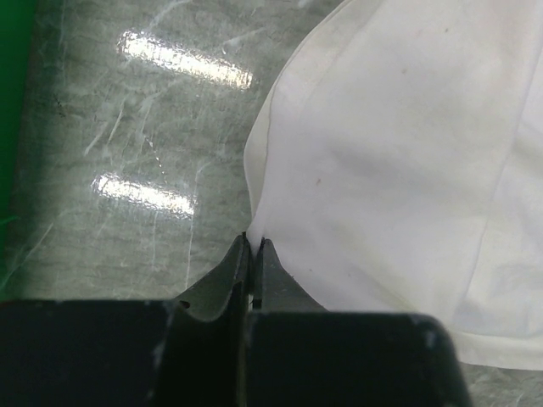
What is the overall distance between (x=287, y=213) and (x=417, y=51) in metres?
0.12

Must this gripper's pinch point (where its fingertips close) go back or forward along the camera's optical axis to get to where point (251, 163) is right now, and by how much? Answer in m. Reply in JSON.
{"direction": "forward", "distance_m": 0.053}

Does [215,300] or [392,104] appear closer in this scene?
[215,300]

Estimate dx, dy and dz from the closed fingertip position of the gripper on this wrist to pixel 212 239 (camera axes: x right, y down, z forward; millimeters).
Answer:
(-31, 4, 65)

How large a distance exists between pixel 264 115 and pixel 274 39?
0.139 ft

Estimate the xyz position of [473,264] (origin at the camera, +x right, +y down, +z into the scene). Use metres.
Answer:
(0.140, 0.040, 0.227)

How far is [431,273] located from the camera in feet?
0.74

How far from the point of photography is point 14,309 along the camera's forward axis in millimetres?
34

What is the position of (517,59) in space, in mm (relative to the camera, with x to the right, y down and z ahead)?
(146, -86, 193)

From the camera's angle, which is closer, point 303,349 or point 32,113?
point 303,349

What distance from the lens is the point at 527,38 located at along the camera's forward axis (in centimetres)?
18.9

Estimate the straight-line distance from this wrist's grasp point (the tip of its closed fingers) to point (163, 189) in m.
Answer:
0.09

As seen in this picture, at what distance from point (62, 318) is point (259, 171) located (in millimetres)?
175

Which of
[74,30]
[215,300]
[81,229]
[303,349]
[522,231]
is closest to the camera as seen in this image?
[303,349]

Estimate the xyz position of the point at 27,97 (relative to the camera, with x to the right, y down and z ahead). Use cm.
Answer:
(-13.5, -6.0, 18.3)

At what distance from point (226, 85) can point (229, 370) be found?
0.16 metres

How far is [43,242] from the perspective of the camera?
0.674 feet

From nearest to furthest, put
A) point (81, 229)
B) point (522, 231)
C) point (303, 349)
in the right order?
point (303, 349)
point (81, 229)
point (522, 231)

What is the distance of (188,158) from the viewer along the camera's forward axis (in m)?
0.20

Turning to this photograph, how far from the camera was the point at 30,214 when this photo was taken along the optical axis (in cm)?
20.0

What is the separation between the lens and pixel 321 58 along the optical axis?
0.19 m

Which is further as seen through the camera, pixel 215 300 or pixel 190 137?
pixel 190 137

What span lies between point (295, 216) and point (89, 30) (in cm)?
15.5

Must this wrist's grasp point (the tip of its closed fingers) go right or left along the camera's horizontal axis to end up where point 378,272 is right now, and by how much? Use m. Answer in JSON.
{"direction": "right", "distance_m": 0.079}

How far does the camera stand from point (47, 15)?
0.569 feet

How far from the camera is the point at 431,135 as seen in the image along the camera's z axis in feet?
0.67

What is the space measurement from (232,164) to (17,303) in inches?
6.79
